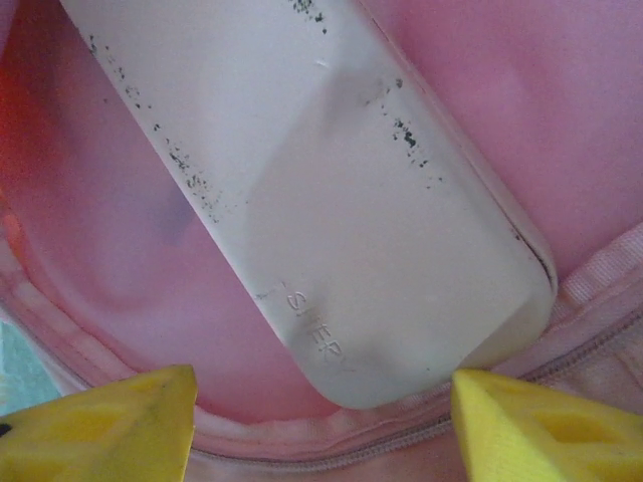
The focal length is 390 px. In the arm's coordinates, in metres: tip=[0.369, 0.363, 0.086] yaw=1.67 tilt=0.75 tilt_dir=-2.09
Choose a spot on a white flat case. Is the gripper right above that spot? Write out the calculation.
White flat case: at (332, 201)
Spot straight below the gripper: (347, 374)
Error right in the image ~ 0.002 m
Error up in the image ~ 0.043 m
Image right, in the arm's axes = (cos(yaw), sin(yaw)) = (cos(1.67), sin(1.67)) = (-0.099, 0.995)
Image up, in the arm's axes = (-sin(yaw), cos(yaw)) = (-0.995, -0.099)
Move = error right * image right + error up * image up = 0.002 * (-0.099, 0.995) + 0.043 * (-0.995, -0.099) = (-0.043, -0.002) m
Target = tip + move = (0.369, 0.363) + (-0.043, -0.002) = (0.326, 0.361) m
Length of the move = sqrt((-0.043)**2 + (-0.002)**2) = 0.043 m
Lined up (within 0.02 m)? 0.043 >= 0.02, so no
